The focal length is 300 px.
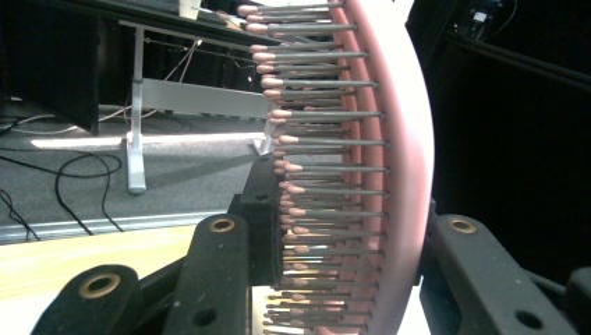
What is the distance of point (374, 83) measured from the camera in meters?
0.069

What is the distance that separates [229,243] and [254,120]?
7.715 ft

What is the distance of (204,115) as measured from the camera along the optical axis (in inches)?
86.10

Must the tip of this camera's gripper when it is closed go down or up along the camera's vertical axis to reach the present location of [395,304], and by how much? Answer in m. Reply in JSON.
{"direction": "down", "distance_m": 0.028}

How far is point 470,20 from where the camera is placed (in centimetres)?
123.9

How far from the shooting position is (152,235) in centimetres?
43.5

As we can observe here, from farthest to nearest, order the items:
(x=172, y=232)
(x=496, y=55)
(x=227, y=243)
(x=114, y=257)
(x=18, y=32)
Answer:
(x=18, y=32)
(x=496, y=55)
(x=172, y=232)
(x=114, y=257)
(x=227, y=243)

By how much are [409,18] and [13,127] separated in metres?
1.957

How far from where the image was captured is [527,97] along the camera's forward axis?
3.516 ft

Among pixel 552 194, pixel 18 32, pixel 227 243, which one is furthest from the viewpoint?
pixel 18 32

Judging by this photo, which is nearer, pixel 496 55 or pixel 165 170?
pixel 496 55

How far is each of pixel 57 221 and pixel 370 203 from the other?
1.390m

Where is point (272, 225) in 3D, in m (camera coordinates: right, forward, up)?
(-0.006, 0.081, -0.015)

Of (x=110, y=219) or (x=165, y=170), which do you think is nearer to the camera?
(x=110, y=219)

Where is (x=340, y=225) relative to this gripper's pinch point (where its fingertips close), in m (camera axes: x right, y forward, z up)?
(0.003, -0.031, -0.008)

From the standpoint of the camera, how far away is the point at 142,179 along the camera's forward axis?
55.01 inches

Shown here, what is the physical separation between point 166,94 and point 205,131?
49.2cm

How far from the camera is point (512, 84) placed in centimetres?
111.7

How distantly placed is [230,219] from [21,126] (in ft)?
6.463

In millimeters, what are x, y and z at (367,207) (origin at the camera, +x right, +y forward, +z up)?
(18, 77, -10)

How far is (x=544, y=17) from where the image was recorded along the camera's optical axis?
106.8cm

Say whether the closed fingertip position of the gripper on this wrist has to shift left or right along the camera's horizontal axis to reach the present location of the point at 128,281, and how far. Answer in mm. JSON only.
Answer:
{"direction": "left", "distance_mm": 41}

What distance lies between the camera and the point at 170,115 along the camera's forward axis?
2.045 metres

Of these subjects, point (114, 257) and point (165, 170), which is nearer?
point (114, 257)

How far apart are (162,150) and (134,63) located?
504 millimetres

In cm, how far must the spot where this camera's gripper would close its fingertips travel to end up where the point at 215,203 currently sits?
141.9

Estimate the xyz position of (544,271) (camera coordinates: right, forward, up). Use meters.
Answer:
(0.846, 1.021, -0.351)
